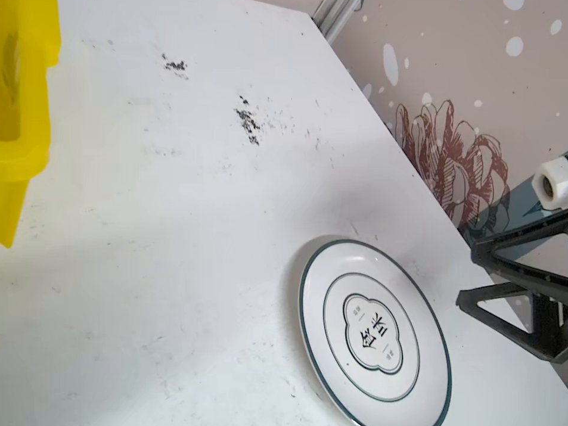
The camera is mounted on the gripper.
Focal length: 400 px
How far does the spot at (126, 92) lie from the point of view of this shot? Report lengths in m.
0.378 m

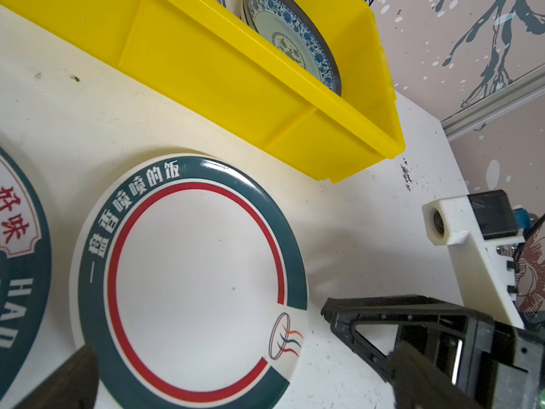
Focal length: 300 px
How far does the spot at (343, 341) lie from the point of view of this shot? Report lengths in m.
0.208 m

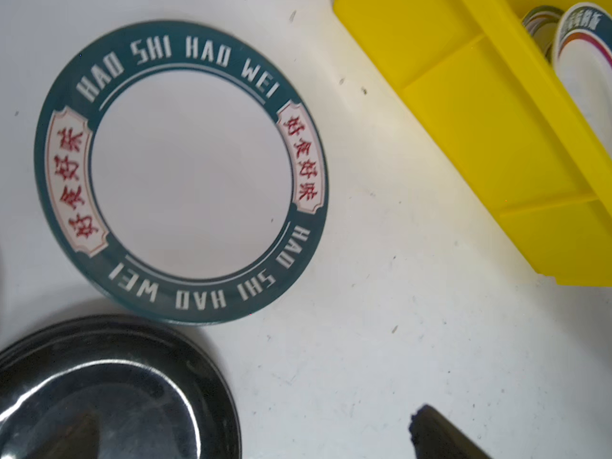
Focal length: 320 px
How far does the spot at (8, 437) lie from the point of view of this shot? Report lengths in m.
0.128 m

